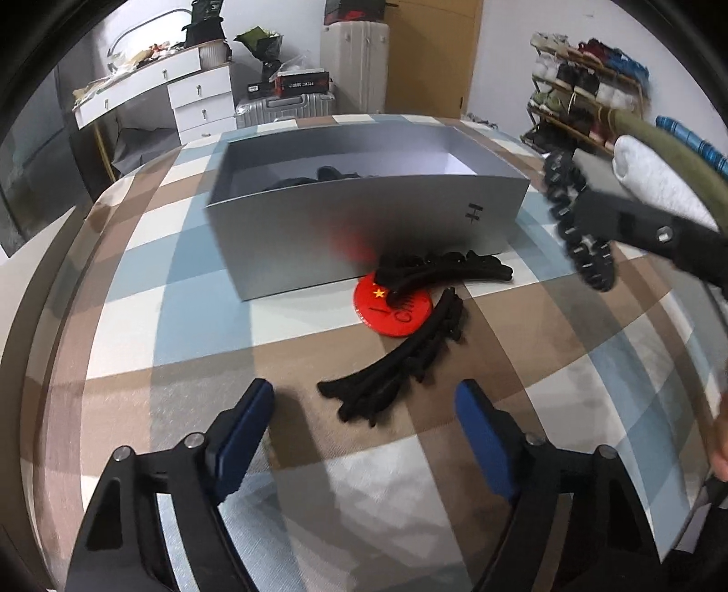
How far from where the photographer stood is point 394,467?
103mm

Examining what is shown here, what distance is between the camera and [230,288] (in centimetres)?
15.6

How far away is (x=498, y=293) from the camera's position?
0.536ft

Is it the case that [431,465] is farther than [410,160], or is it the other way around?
[410,160]

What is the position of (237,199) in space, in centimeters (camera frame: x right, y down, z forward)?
(-5.3, -4.7, 10.2)

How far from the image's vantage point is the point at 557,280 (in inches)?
6.94

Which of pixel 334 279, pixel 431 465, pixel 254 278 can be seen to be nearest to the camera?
pixel 431 465

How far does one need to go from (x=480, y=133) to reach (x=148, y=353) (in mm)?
554

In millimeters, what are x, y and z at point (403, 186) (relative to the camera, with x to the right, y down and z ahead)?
(18, -58, 121)

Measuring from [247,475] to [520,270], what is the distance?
20.7 cm

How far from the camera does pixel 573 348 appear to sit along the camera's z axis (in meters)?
0.141

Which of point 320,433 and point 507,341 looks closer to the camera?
point 320,433

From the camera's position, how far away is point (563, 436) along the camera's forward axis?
108 millimetres

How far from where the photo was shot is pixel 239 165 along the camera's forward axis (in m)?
0.166

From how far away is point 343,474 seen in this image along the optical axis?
10.0 centimetres

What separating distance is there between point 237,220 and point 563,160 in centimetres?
12.8

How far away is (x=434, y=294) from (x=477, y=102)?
2385 mm

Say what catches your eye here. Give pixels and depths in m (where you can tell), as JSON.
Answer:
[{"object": "grey open box", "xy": [364, 228], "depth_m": 0.134}, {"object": "shoe rack", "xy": [587, 96]}, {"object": "black hair clip", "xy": [401, 369], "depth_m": 0.123}, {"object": "red round badge", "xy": [396, 310], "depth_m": 0.143}]
